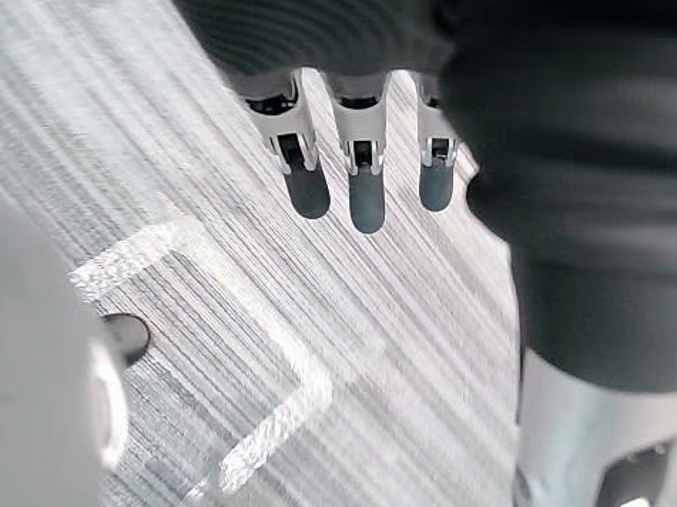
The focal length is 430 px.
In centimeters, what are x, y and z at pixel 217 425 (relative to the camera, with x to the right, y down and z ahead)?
(-13.8, 19.9, 51.1)

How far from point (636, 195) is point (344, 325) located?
0.543m

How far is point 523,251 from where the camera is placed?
0.058 metres

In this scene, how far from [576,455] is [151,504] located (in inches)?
21.08

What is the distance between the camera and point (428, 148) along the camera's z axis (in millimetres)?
141

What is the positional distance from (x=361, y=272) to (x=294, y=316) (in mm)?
112

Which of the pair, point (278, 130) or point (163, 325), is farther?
point (163, 325)

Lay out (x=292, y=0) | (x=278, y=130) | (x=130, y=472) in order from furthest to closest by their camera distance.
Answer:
(x=130, y=472) → (x=278, y=130) → (x=292, y=0)

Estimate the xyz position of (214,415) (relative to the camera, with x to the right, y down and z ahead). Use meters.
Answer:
(-0.142, 0.188, 0.512)

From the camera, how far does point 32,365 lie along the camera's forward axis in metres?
0.168

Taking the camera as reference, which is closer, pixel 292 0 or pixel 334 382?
pixel 292 0

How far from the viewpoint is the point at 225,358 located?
52.6cm

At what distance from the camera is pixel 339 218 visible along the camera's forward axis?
1.986 feet

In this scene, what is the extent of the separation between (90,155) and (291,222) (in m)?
0.227

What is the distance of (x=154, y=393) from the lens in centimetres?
49.6

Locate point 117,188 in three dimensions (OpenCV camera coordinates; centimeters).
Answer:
(-24.3, -7.1, 52.4)

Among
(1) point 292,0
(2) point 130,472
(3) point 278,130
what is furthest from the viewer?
(2) point 130,472

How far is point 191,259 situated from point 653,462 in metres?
0.524

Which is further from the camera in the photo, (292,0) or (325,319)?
(325,319)

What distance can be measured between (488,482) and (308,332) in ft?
1.173

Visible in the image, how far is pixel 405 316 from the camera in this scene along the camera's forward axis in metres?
0.610

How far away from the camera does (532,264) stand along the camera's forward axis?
5.7 centimetres

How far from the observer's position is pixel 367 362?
58.0 cm
